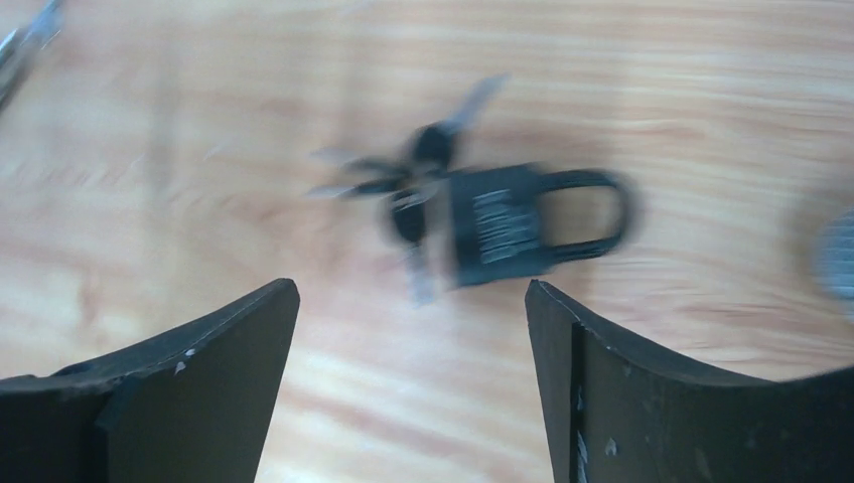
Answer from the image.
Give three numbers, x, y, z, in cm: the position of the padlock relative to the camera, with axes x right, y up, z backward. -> (3.5, 0.6, -19.6)
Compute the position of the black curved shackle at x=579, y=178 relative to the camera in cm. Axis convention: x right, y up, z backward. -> (7.2, 2.8, -19.9)
